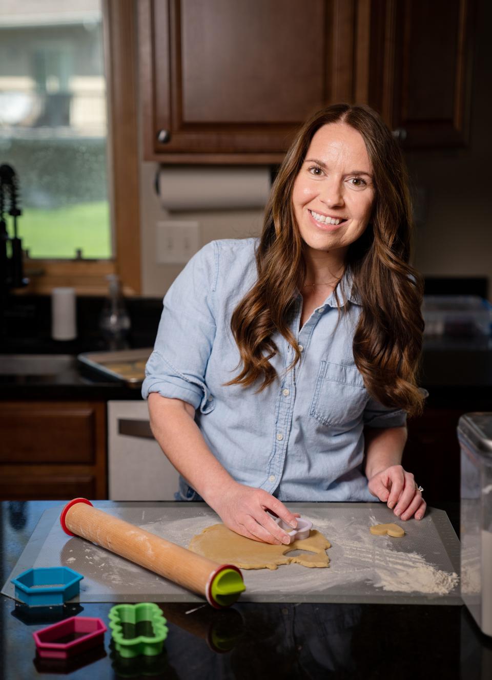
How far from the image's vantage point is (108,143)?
106 inches

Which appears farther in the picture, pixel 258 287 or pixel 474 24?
pixel 474 24

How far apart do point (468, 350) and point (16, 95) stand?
1.72 m

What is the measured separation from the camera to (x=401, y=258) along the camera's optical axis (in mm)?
1434

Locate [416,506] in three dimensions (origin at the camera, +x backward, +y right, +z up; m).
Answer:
(-1.22, 0.27, -0.26)

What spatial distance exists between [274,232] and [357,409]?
36 centimetres

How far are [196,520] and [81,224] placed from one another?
1.80 m

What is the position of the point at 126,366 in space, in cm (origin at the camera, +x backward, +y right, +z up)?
(-220, -34, -8)

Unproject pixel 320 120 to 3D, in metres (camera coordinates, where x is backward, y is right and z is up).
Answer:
(-1.35, 0.13, 0.38)

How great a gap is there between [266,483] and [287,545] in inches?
11.3

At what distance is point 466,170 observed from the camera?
2742 millimetres

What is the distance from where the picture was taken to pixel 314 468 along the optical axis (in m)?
1.40

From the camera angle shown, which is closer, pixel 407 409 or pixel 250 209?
pixel 407 409

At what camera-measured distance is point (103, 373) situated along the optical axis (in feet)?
7.13

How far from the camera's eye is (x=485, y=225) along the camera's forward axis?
2.77 metres

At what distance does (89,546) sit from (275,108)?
1.51 meters

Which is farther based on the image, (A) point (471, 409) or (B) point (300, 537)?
(A) point (471, 409)

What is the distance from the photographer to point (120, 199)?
270 centimetres

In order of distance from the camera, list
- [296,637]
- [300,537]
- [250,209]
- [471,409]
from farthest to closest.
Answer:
1. [250,209]
2. [471,409]
3. [300,537]
4. [296,637]

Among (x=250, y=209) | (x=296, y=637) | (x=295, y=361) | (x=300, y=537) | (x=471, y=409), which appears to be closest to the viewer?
(x=296, y=637)

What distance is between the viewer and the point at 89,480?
2.10 metres

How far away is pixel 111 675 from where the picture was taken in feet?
2.60

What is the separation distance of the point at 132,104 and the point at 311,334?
5.05 ft
